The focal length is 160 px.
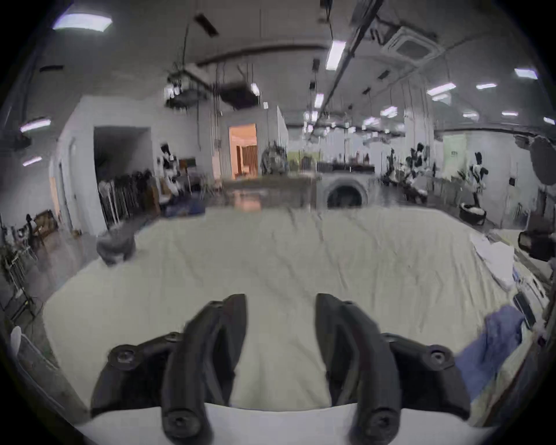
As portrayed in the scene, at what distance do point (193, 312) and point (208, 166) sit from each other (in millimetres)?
6225

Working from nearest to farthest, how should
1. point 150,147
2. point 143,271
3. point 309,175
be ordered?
point 143,271 < point 309,175 < point 150,147

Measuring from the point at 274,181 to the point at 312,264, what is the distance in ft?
3.232

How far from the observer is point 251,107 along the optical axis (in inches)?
212.58

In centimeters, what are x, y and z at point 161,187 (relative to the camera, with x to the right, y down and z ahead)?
(-351.1, -105.3, 408.4)

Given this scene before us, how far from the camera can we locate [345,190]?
1461 millimetres

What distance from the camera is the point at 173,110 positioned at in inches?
158.37

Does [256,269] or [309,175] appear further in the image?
[309,175]

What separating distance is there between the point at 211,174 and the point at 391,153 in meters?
7.058

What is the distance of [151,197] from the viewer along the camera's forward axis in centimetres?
372.5

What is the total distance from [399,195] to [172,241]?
555.1 cm

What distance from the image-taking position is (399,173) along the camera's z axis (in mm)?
5344

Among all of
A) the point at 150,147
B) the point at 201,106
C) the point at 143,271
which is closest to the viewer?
the point at 143,271

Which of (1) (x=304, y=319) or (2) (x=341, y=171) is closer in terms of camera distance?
(1) (x=304, y=319)

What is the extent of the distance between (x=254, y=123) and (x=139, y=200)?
4833 millimetres

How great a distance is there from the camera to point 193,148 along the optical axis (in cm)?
529.9

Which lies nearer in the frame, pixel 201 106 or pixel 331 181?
pixel 331 181

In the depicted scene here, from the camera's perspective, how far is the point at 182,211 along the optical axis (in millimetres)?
909

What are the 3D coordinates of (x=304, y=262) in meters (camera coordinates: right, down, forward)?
(0.077, 0.116, 0.478)

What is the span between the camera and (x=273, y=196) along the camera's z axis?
157.4cm

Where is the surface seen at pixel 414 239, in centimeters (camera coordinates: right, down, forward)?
(56.6, 6.7, 53.4)

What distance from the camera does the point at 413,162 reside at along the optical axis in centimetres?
320.0

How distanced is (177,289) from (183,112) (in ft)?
22.216
